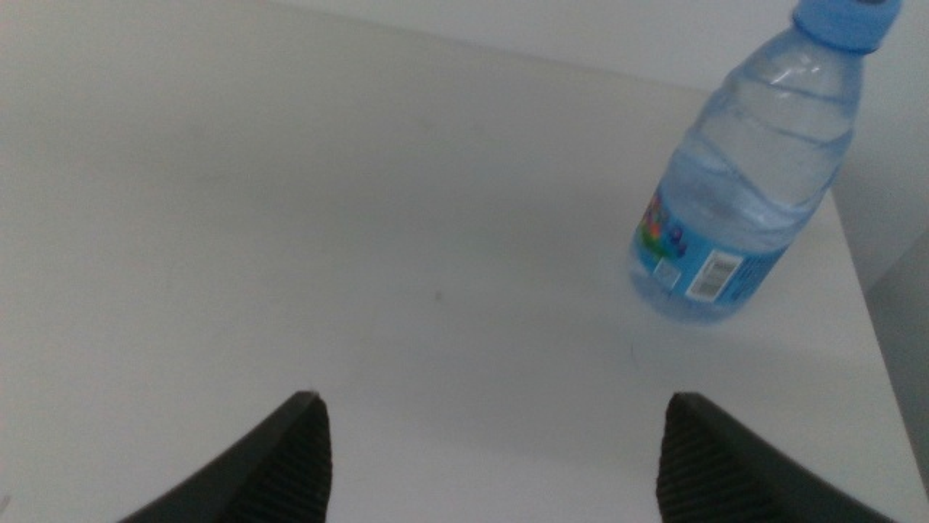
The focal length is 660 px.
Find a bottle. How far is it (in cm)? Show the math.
Position in the image: (756, 159)
Edges: (704, 109), (827, 186)
Size in pixels = √((827 − 704)² + (186 − 109)²) = 145 px
True size ≈ 5.9 cm
Depth = focal length × true size ÷ size in pixels = 660 × 5.9 ÷ 145 = 26.9 cm
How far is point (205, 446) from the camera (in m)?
0.27
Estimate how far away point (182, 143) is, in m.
0.37
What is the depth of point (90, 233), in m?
0.33
